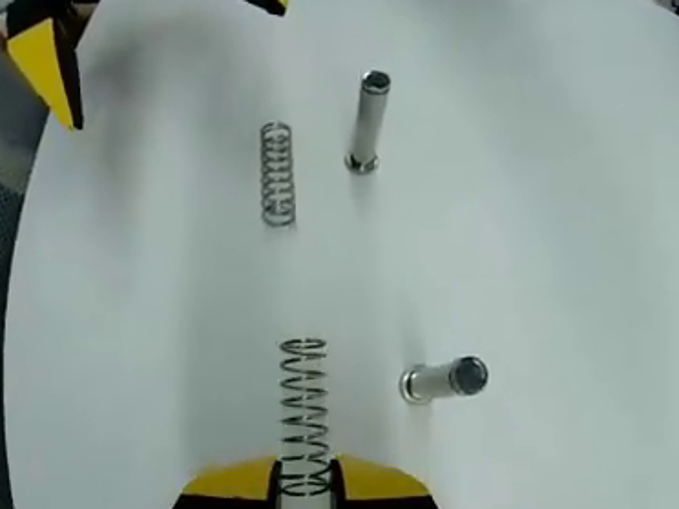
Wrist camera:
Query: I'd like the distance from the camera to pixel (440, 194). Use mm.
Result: approximately 196mm
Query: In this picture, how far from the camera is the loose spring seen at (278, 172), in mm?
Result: approximately 193mm
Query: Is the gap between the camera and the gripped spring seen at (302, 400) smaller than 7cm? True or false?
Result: false
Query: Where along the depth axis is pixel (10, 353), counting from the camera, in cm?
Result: approximately 14.6cm
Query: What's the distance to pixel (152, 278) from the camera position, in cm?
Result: approximately 16.8cm
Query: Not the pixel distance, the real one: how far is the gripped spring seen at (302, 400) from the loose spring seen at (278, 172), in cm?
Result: approximately 11.2cm
